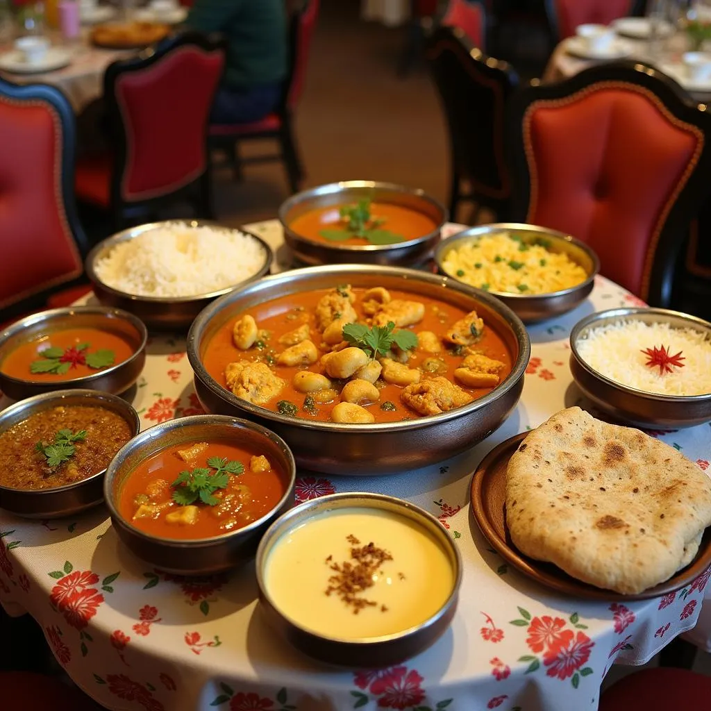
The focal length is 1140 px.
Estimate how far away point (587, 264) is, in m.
1.205
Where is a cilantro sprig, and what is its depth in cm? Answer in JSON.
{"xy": [379, 337], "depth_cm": 100.3}
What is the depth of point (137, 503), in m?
0.860
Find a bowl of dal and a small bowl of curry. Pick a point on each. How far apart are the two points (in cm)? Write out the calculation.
Bowl of dal: pixel (339, 568), depth ≈ 82.0 cm
Small bowl of curry: pixel (199, 492), depth ≈ 85.3 cm
Offset across the image ≈ 11.6 cm
Depth offset = 85.3 - 82.0 = 3.3 cm
Distance = sqrt(offset across the image^2 + depth offset^2) = sqrt(11.6^2 + 3.3^2) = 12.1 cm
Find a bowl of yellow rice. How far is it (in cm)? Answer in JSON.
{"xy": [521, 266], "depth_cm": 120.3}
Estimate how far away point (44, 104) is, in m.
1.387
